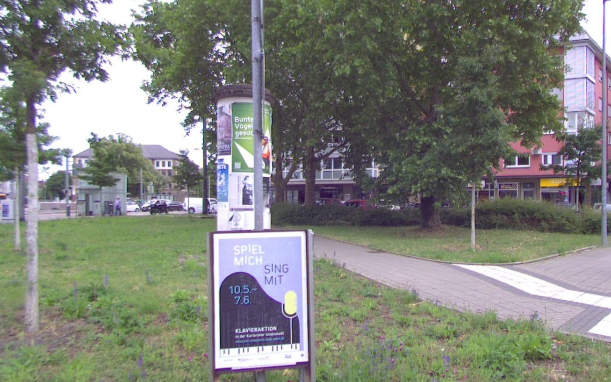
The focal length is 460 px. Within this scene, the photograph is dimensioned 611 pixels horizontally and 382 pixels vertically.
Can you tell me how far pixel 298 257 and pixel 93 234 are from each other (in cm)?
1493

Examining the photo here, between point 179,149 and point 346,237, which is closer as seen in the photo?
point 346,237

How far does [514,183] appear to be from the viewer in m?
42.0

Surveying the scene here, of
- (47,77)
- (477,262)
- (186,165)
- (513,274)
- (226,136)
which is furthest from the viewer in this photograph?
(186,165)

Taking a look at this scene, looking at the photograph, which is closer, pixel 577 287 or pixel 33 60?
pixel 33 60

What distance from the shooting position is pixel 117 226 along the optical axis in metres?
28.1

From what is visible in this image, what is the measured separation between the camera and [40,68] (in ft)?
18.1

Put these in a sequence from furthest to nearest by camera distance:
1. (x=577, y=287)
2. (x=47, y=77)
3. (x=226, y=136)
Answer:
(x=226, y=136) → (x=577, y=287) → (x=47, y=77)

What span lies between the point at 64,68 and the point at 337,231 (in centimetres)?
1690

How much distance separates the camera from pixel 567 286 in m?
7.73

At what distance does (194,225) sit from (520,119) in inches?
704

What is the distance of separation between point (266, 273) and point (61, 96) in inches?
203

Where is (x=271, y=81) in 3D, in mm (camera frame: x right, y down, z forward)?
(-204, -643, 2863)

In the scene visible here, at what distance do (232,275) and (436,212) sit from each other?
47.1 feet

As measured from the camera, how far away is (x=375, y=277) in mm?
8410

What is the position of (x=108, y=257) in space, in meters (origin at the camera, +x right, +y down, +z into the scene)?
(-5.04, 1.66, 12.25)

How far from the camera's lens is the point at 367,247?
14854 millimetres

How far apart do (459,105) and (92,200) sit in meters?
41.1

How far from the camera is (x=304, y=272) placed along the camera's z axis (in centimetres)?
896

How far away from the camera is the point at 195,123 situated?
27.6 metres

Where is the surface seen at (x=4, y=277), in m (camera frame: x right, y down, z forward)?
(-5.63, 1.57, 9.12)

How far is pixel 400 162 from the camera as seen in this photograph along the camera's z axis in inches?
702

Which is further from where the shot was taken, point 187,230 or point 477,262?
point 187,230
